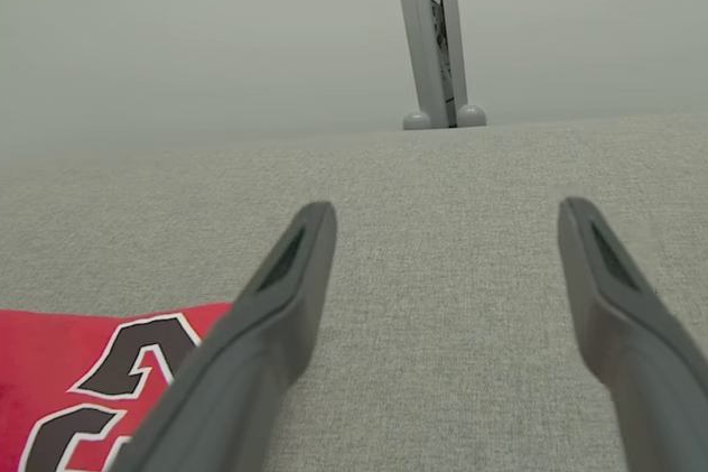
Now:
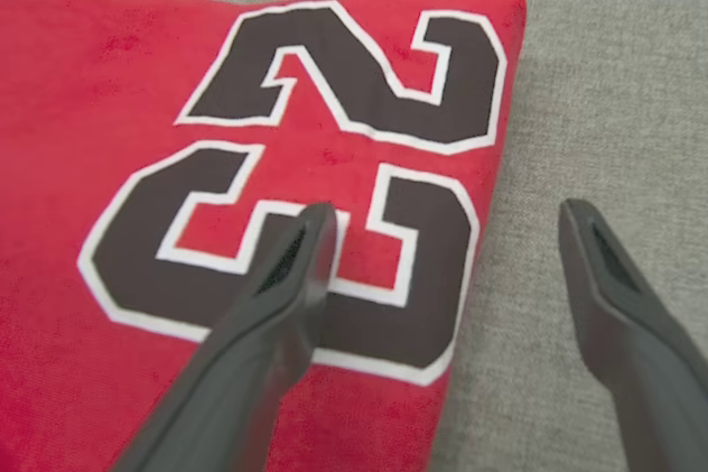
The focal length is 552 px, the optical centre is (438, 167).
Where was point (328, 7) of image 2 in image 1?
[176, 317]
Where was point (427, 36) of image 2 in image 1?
hidden
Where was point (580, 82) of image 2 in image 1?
[340, 340]
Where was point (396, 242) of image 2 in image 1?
hidden
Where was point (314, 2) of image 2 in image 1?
[167, 315]
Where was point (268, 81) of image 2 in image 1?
[133, 370]
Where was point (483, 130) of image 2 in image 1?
hidden
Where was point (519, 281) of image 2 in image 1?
out of view
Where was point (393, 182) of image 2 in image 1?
hidden
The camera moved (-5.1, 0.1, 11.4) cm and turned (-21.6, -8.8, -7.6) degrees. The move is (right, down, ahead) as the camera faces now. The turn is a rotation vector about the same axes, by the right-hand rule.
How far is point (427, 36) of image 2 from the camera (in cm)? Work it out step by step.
In image 1: hidden, so can't triangulate
Estimated depth: about 14.0 cm
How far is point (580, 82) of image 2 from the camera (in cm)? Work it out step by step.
In image 1: (340, 340)
Lens distortion: small
With the camera's turn undone = (340, 340) rotated by (21.6, 8.8, 7.6) degrees = (421, 118)
Disparity in x = 421 - 580 = -159 px
Pixels from centre = 421 - 438 = -17 px
Depth = (focal length * move right - pixels from centre * move ahead) / disparity = (552 * (-5.1) - (-17) * 11.4) / (-159) = (-2815.2 - (-193.8)) / (-159) = -2621.4 / (-159) = 16.5 cm
